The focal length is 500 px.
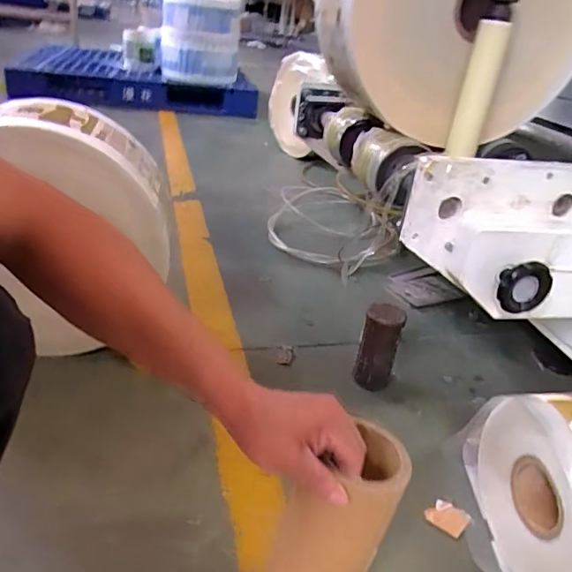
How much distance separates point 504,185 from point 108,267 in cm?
52.0

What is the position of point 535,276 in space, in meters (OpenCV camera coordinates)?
(0.324, -0.012, 0.656)

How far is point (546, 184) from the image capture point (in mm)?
679

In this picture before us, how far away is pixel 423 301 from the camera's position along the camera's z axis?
118.2 centimetres

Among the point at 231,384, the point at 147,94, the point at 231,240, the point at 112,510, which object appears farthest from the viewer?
the point at 147,94

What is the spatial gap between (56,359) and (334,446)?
0.65 m

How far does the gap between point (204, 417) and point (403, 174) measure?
0.48 m

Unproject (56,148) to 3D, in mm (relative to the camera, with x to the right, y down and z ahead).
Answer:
(-324, -193, 710)

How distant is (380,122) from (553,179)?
288 mm

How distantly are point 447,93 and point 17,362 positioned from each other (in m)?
0.85

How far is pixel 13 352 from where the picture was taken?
0.37 meters

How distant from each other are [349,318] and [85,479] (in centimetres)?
67.0

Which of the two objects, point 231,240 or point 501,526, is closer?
point 501,526

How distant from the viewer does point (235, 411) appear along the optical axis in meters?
0.42

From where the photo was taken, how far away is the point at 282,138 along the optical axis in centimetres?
196.8

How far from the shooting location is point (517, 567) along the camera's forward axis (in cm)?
63.3

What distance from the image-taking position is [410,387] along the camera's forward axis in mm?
939

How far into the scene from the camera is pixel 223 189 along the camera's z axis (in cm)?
174.7

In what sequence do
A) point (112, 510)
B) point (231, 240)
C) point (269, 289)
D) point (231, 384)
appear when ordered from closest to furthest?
point (231, 384), point (112, 510), point (269, 289), point (231, 240)

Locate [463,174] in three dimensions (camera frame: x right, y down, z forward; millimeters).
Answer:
(227, -142, 643)

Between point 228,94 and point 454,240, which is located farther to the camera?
point 228,94

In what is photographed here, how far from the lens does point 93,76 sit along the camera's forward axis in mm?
2285

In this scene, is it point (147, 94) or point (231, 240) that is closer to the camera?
point (231, 240)
